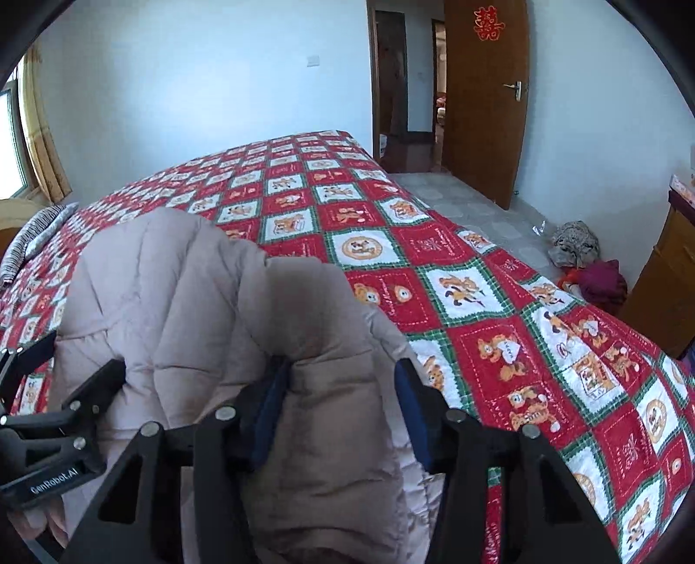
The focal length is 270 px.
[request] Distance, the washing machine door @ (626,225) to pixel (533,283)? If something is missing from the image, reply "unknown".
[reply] unknown
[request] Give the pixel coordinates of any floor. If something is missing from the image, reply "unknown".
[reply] (507,230)
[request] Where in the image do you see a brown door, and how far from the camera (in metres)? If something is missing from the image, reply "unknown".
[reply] (482,99), 1.43m
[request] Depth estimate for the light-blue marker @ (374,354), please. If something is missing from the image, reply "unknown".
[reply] unknown
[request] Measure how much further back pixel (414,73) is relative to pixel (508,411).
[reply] 2.50m
